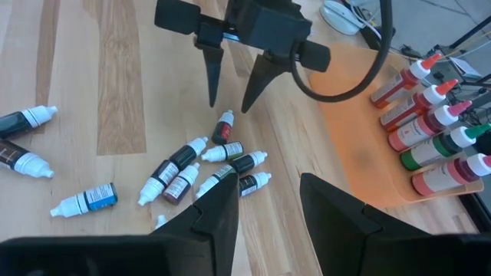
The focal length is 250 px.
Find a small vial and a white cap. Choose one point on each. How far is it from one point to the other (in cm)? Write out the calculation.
Small vial: pixel (97, 198), depth ≈ 21.0 cm
White cap: pixel (31, 165), depth ≈ 20.5 cm
Gap across the image ≈ 5.9 cm
Depth gap = 21.0 - 20.5 = 0.5 cm
Straight-line distance = sqrt(gap across the image^2 + depth gap^2) = sqrt(5.9^2 + 0.5^2) = 5.9 cm
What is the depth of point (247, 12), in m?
0.204
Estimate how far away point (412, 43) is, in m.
2.573
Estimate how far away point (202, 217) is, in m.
0.066
